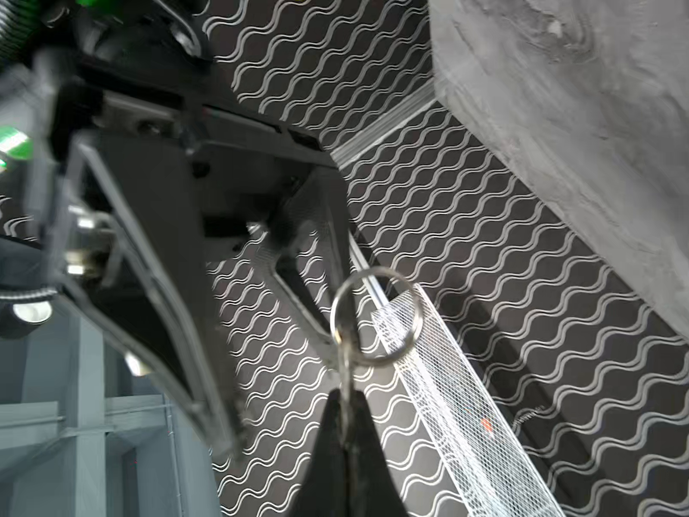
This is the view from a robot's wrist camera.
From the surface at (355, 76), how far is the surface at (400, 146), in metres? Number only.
0.214
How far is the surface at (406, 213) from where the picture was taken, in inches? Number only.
29.0
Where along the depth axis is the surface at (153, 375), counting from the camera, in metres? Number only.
0.088
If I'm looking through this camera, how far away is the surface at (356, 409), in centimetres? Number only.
8.3
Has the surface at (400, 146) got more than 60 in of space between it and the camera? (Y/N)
N.
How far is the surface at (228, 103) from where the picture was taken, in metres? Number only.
0.104
